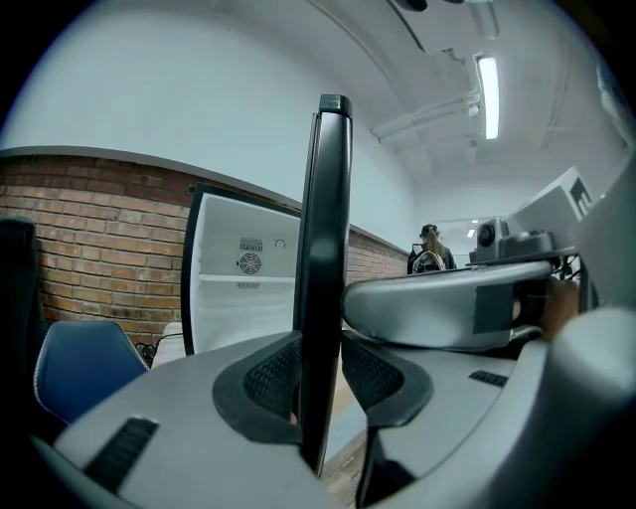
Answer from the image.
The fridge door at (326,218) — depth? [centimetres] about 10.8 centimeters
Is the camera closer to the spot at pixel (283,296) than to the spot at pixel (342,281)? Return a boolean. false
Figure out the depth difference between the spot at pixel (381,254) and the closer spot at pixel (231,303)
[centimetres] about 133.8 centimeters
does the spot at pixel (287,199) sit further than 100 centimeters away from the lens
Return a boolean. false
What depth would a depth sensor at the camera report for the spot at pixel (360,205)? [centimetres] about 127.8 centimeters
